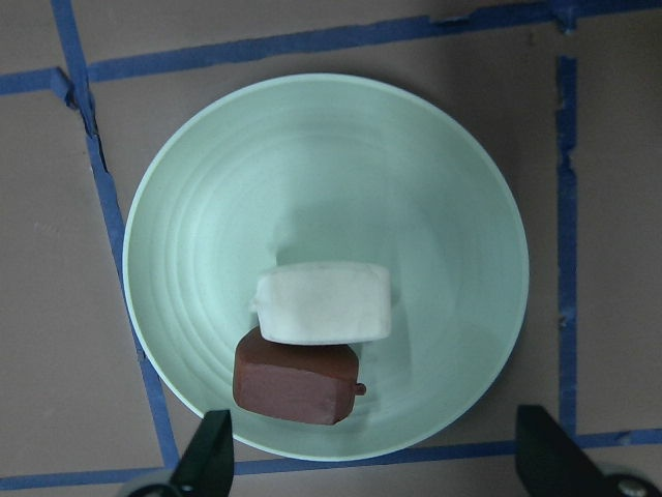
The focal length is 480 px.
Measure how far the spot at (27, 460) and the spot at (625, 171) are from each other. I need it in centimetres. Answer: Approx. 38.7 centimetres
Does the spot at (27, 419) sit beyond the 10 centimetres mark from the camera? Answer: Yes
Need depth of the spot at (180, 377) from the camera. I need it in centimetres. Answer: Approx. 25.6 centimetres
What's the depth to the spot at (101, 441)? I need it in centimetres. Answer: Approx. 29.6 centimetres
